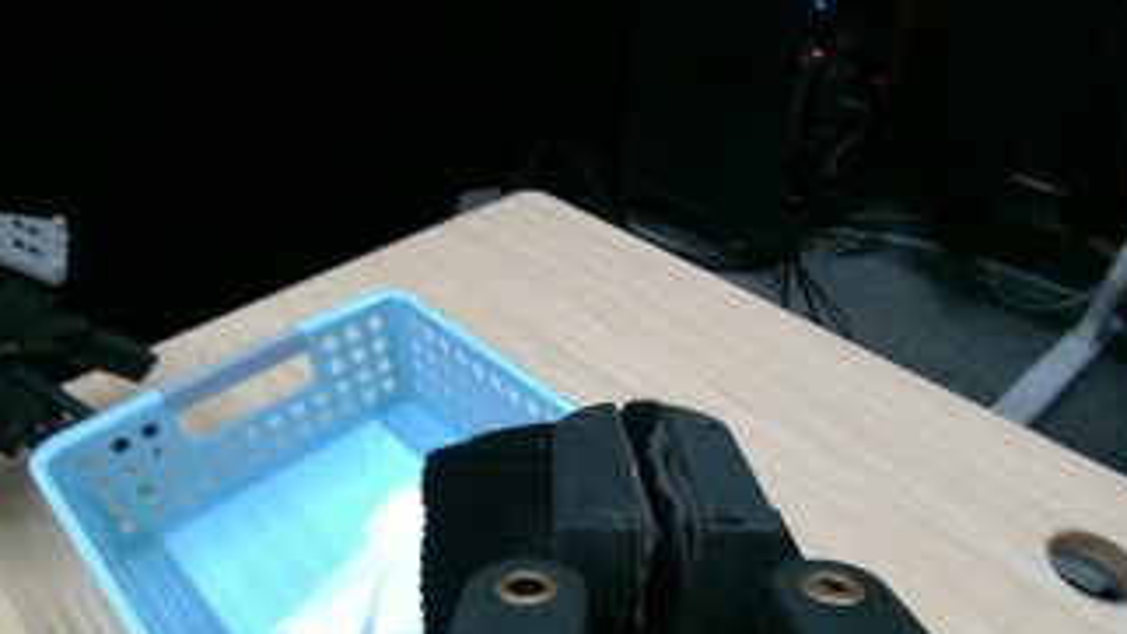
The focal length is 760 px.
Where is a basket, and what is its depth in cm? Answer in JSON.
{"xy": [218, 516], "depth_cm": 42.7}
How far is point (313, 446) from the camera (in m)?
0.461
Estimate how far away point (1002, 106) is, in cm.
171.0
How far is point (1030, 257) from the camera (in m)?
1.824
